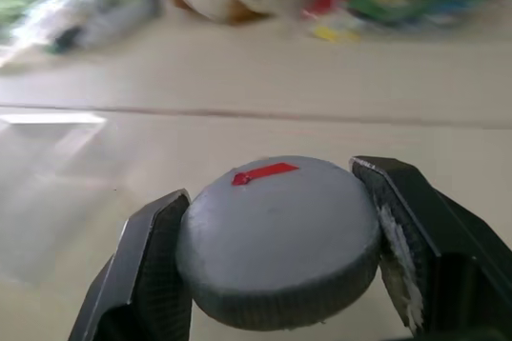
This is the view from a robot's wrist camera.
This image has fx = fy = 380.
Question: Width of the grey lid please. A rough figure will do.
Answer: 42 mm

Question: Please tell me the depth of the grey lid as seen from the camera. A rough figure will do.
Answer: 72 mm

